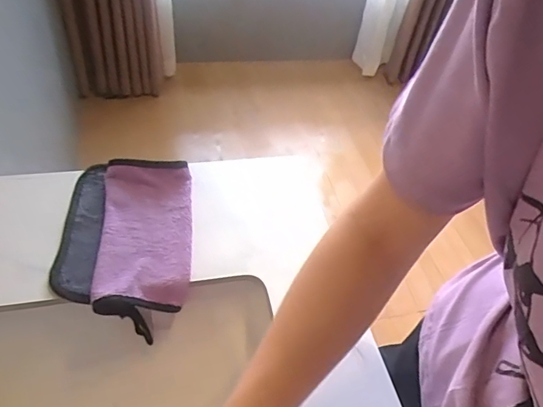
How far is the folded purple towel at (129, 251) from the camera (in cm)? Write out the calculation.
Endpoints: (148, 160), (148, 344)
Physical size ≈ 20.4 cm
Apparent size = 344 - 160 = 184 px
Focal length ≈ 450 px
Distance from the camera = focal length · physical size / apparent size = 450 · 20.4 / 184 = 49.9 cm
